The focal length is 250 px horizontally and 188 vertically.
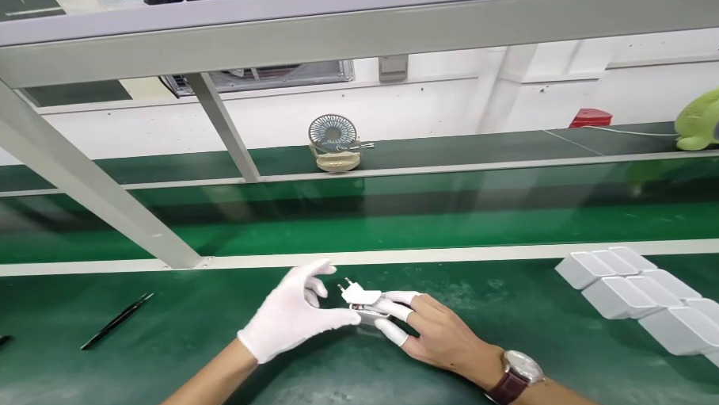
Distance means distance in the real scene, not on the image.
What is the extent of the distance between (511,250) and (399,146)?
0.81 meters

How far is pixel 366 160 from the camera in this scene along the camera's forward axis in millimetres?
1090

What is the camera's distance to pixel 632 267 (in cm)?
38.0

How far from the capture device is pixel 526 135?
1.09 m

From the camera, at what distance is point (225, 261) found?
48.6 cm

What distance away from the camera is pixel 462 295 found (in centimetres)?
39.3

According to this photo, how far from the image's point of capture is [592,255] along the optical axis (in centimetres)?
40.3

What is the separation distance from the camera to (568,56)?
156.3 centimetres

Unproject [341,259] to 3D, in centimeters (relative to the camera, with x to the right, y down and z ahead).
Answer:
(-2.6, 11.5, 36.3)

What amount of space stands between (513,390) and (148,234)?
584 mm

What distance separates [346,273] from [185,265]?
1.117 feet

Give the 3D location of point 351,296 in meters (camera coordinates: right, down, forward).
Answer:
(-0.010, 0.170, 0.323)

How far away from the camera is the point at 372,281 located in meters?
0.43

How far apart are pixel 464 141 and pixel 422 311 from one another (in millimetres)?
1016

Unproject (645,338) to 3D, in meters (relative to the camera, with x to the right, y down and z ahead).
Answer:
(0.395, 0.248, 0.326)

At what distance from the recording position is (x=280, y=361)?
1.017 ft
